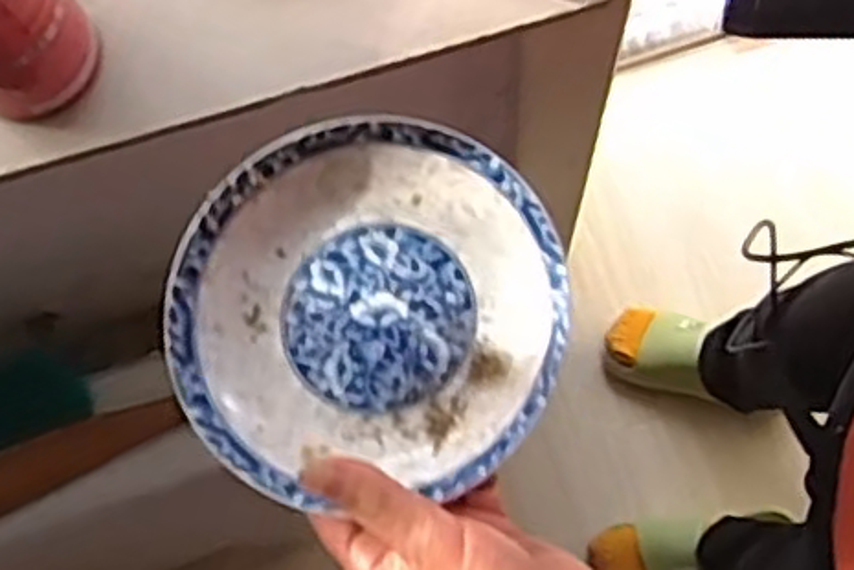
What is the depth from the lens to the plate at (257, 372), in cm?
43.6
